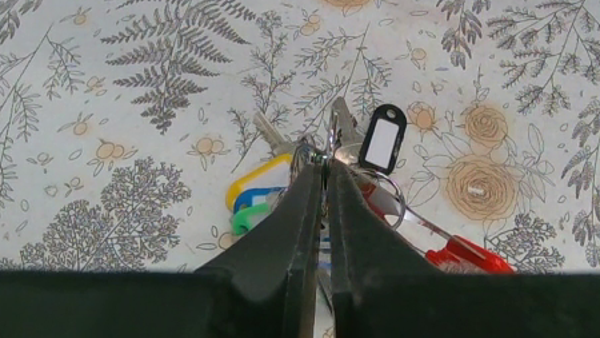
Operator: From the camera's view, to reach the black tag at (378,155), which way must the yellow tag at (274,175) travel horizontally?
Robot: right
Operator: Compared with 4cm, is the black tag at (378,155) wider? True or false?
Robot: False
